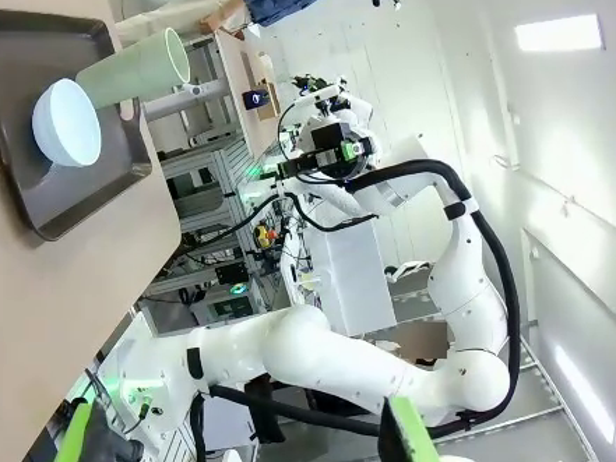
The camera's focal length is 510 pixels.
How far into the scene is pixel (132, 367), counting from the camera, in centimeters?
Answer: Approximately 87.1 centimeters.
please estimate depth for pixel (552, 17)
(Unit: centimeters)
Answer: Around 258.8 centimeters.
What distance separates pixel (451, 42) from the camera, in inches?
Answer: Around 166.2 inches.
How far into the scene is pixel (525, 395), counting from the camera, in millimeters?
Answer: Estimated at 3436 millimeters.
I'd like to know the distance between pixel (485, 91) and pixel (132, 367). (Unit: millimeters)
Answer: Straight line: 3831 millimeters.
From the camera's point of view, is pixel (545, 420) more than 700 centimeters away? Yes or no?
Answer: No.
